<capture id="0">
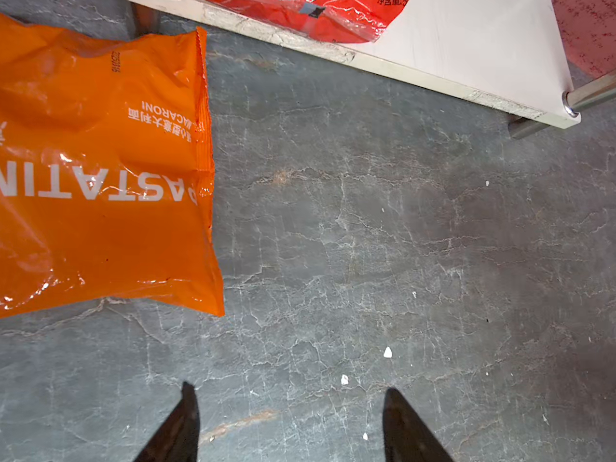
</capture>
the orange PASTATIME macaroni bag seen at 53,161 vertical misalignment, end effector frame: 43 mm up.
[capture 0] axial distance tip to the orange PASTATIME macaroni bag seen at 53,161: 92 mm.
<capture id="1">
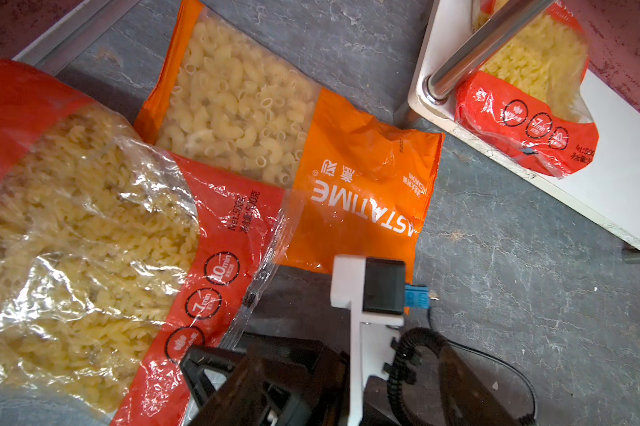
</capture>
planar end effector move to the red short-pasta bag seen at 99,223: 151 mm to the left, 10 mm up.
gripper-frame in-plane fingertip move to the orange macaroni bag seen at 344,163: 2 mm to the left, 25 mm up.
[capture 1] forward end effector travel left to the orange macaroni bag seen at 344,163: 150 mm.
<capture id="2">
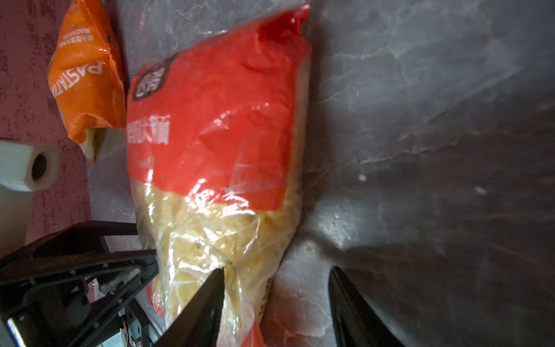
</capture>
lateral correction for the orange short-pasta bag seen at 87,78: 224 mm to the left.
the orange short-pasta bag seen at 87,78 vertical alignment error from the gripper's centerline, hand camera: 72 mm up.
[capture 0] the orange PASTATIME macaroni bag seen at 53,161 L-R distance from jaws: 112 mm to the left.
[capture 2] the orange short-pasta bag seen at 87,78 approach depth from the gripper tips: 198 mm.
